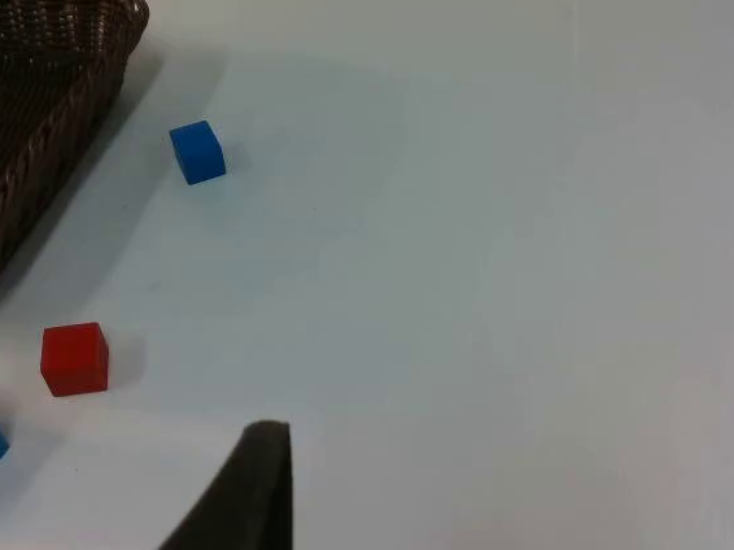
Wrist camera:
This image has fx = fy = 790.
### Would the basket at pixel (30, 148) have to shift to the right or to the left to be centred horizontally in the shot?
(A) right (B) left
(A) right

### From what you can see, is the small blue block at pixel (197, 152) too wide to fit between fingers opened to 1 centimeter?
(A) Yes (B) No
(A) Yes

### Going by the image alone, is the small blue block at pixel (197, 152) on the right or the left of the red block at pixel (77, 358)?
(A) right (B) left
(A) right

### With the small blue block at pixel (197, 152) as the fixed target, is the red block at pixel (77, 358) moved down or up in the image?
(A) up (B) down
(A) up

